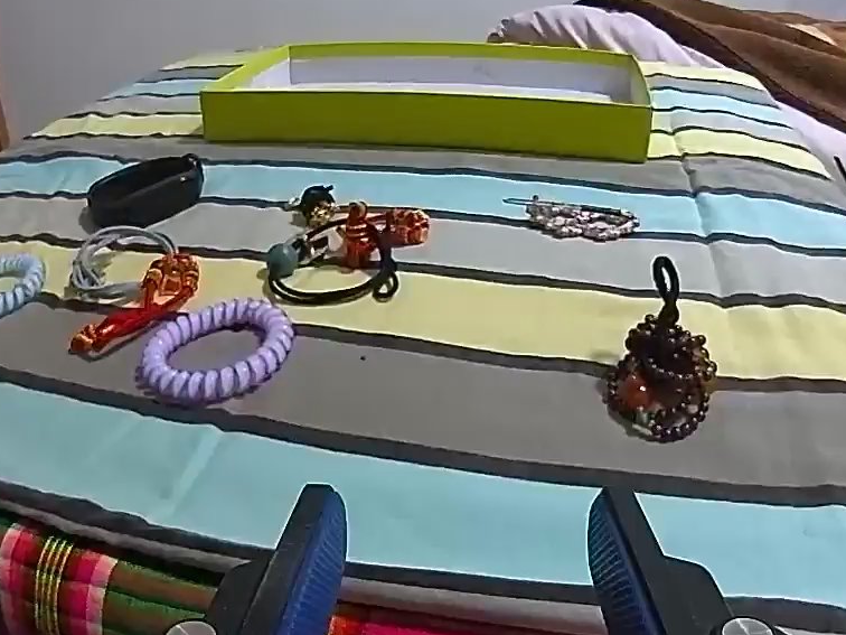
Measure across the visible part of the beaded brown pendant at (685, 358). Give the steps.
Physical size ≈ 3.1 cm
Opposite edges: (627, 334), (717, 372)
Apparent size = √((717 − 627)² + (372 − 334)²) = 98 px
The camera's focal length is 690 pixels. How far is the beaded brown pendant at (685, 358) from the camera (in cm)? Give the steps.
Depth = focal length × physical size ÷ apparent size = 690 × 3.1 ÷ 98 = 21.8 cm
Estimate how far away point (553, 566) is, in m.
0.157
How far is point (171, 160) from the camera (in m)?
0.351
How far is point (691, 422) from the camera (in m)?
0.197
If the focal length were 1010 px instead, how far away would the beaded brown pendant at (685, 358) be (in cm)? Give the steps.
Depth = focal length × physical size ÷ apparent size = 1010 × 3.1 ÷ 98 = 31.9 cm
